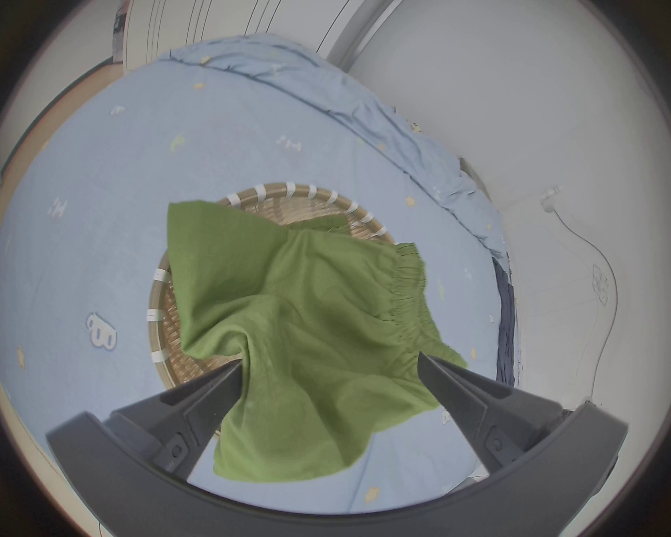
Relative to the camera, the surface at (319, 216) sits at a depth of 8.4 in.
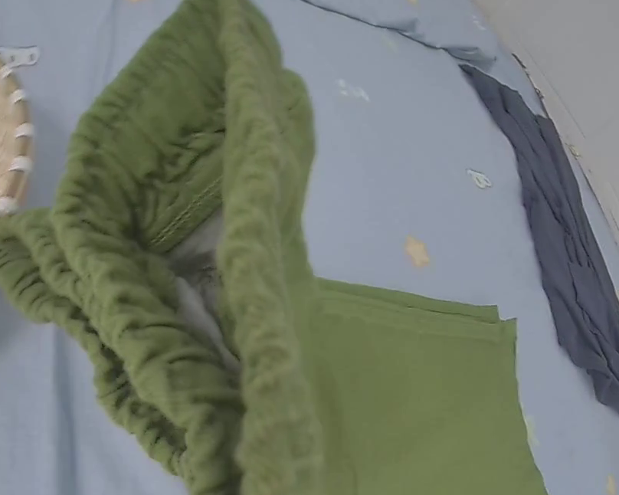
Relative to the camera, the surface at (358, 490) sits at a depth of 10.1 in.
